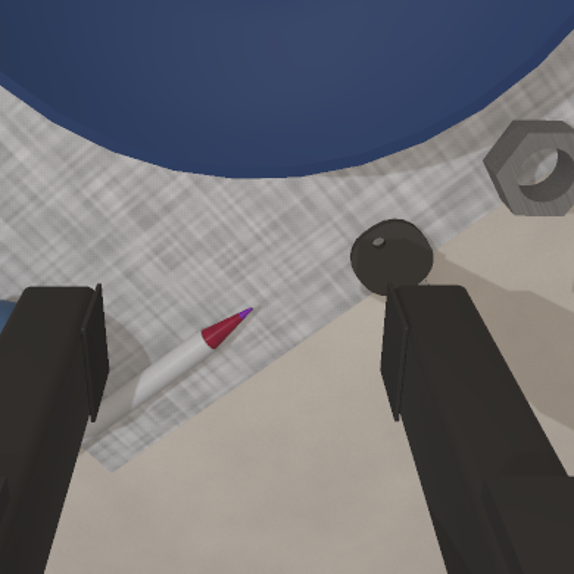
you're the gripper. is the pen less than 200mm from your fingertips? Yes.
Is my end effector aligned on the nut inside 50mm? No.
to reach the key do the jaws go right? Yes.
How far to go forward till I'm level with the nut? The nut: 98mm.
